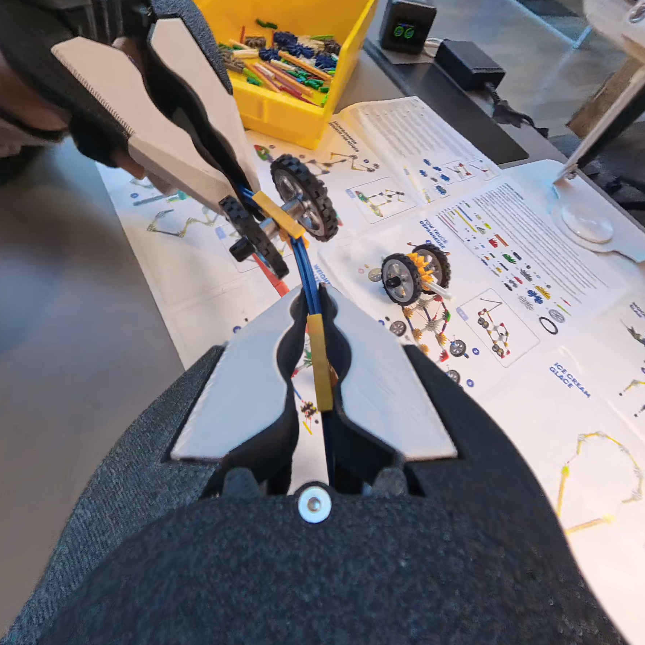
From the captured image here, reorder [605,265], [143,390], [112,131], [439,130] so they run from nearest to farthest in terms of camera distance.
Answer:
[112,131]
[143,390]
[605,265]
[439,130]

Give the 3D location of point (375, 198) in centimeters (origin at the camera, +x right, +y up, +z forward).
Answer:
(5.7, 13.7, 31.9)

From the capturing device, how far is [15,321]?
0.202 m

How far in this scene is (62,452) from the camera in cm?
17.5

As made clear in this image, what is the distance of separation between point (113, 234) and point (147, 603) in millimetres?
281

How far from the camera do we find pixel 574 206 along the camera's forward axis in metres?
0.363

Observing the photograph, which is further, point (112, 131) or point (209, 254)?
point (209, 254)

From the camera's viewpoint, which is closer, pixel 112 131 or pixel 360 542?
pixel 360 542

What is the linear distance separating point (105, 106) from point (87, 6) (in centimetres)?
4.3

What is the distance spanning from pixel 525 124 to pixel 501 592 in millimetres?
620

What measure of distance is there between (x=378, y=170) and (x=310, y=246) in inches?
5.76

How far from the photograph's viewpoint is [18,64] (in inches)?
4.33

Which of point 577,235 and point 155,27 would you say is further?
point 577,235

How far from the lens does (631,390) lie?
0.266 meters

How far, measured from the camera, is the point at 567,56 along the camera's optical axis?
2594mm

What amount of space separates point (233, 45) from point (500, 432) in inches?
21.96

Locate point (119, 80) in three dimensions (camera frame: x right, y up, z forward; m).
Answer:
(-0.091, 0.108, 0.126)

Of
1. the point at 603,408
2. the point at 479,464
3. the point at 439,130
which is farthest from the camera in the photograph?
the point at 439,130

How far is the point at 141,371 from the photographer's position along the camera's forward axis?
0.203 meters

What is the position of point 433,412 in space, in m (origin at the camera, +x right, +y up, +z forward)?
(0.028, -0.022, 0.074)

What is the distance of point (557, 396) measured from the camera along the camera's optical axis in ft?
0.823

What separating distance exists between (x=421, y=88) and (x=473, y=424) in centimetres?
55.8

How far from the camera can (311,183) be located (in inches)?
5.00
